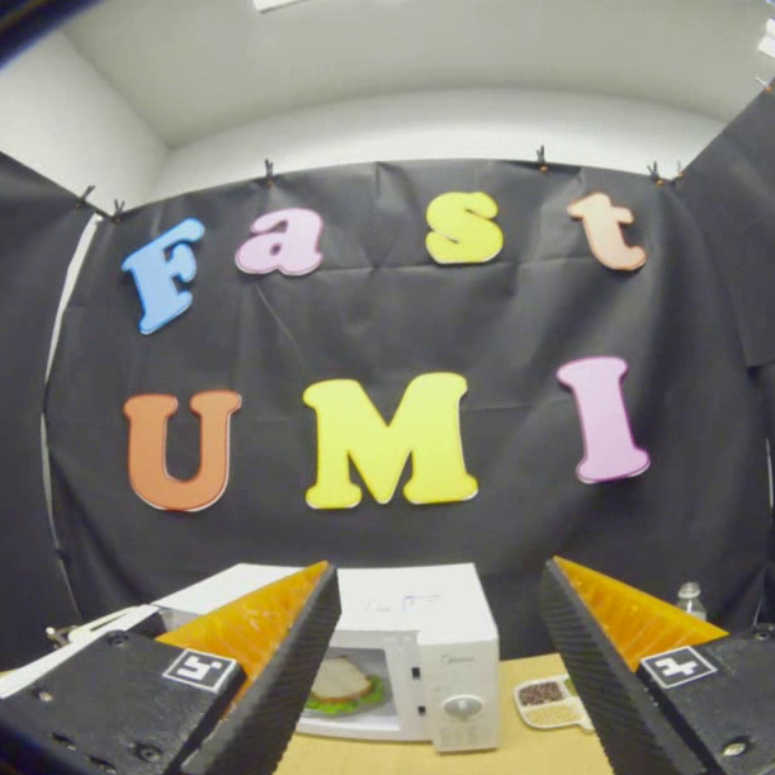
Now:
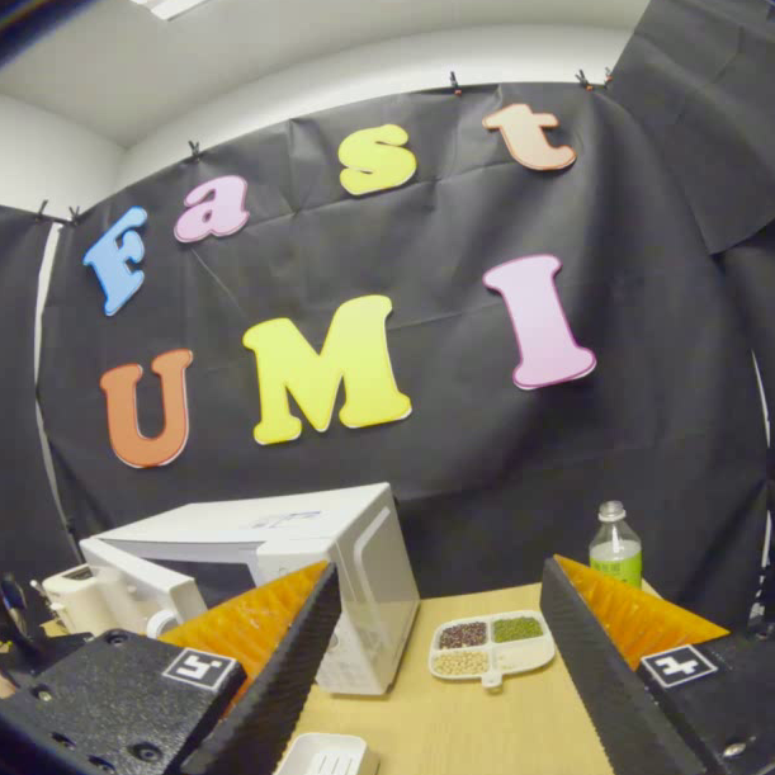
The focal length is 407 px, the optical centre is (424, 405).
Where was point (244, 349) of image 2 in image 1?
[303, 405]
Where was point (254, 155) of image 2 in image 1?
[334, 193]
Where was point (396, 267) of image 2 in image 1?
[474, 347]
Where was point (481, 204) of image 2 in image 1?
[559, 296]
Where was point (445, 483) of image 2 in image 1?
[503, 564]
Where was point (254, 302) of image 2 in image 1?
[319, 356]
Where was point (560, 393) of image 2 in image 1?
[612, 487]
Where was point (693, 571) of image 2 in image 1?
hidden
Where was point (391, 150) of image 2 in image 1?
[479, 221]
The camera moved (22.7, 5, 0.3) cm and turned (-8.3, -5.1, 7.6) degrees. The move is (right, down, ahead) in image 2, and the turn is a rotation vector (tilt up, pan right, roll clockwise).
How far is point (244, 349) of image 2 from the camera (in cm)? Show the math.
Same point in image 1: (303, 405)
Lens distortion: too large to triangulate
Depth by eye ≈ 88.3 cm
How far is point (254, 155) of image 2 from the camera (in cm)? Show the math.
Same point in image 1: (334, 193)
Lens distortion: too large to triangulate
Depth by eye ≈ 87.3 cm
